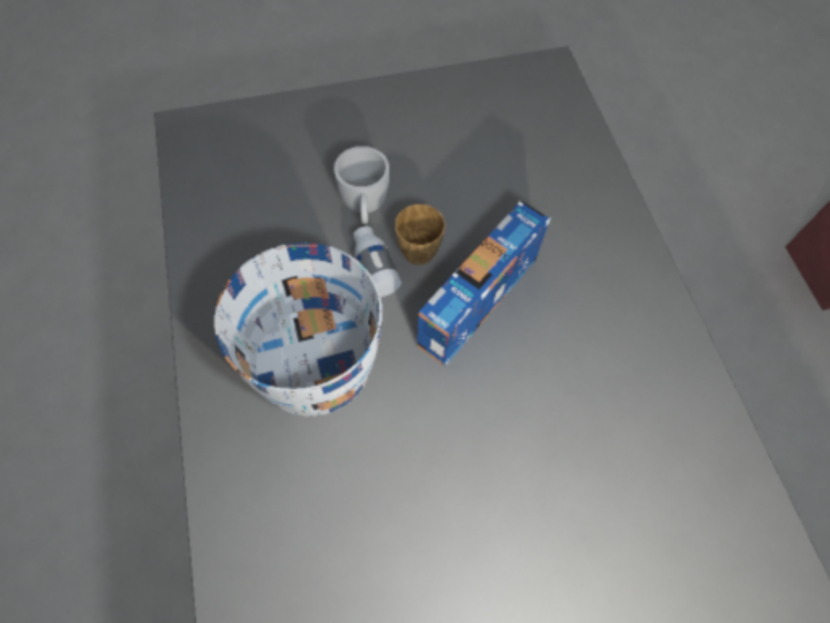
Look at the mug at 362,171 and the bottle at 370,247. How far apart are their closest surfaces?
About 9 mm.
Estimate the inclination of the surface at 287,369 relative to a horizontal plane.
About 0 degrees.
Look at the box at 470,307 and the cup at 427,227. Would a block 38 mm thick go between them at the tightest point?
Yes.
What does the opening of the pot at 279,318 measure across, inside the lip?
About 188 mm.
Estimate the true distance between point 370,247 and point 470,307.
About 191 mm.
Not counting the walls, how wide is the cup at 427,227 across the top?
About 67 mm.
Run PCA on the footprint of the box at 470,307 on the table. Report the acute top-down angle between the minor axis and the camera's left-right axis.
About 37 degrees.
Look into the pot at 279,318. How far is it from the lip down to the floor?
About 138 mm.
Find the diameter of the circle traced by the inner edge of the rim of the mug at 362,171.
About 70 mm.
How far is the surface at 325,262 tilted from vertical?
About 5 degrees.
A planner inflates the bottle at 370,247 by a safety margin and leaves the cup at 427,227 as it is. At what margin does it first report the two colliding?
About 17 mm.
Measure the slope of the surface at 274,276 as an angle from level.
About 83 degrees.
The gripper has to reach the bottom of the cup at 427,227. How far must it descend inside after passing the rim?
About 67 mm.
